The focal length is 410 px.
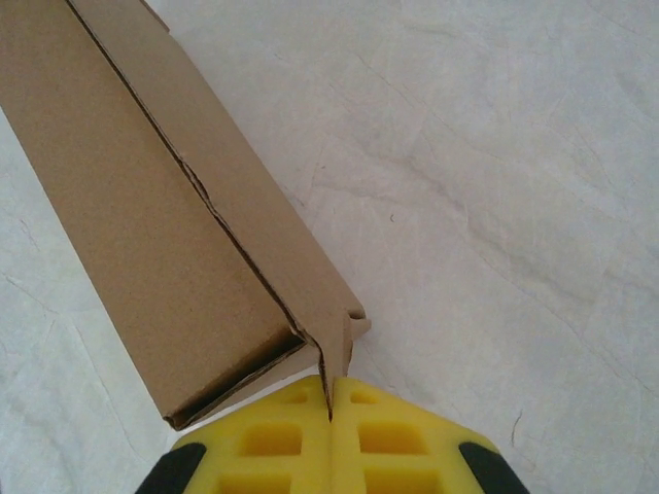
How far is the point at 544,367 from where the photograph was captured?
25.3 cm

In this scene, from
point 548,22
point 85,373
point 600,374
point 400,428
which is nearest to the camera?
point 400,428

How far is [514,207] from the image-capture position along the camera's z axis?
27.6 centimetres

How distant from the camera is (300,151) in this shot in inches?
11.85

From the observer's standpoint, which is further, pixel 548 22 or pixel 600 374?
pixel 548 22

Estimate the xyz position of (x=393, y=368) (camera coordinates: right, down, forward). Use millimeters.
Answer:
(45, 78, 262)

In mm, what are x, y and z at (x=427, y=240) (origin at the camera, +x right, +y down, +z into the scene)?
(71, -6, 277)

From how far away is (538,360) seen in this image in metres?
0.254

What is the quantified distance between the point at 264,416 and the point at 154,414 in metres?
0.239

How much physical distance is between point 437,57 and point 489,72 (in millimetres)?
41

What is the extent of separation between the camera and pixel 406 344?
0.264m

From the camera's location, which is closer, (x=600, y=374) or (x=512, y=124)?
(x=600, y=374)

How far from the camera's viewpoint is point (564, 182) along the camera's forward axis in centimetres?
27.6

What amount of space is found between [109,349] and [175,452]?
10.19 inches

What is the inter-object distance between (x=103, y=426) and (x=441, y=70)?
1.151 feet

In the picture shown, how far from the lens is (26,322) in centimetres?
29.5

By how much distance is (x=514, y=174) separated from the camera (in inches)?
11.05

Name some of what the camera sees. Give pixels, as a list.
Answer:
- box (154,237)
